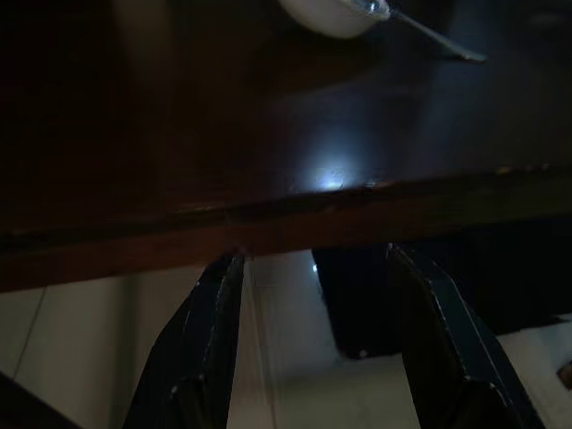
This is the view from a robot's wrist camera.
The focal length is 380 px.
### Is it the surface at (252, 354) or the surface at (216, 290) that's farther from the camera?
Probably the surface at (252, 354).

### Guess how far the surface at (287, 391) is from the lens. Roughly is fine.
Estimated at 80 cm.

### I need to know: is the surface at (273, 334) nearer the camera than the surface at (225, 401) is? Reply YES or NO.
NO

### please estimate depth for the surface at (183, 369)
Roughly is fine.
The camera is 7 cm from the surface at (183, 369).

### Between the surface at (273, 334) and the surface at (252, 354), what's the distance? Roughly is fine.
Looks like 6 cm.

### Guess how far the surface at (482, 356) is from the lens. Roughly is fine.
Depth: 7 cm.

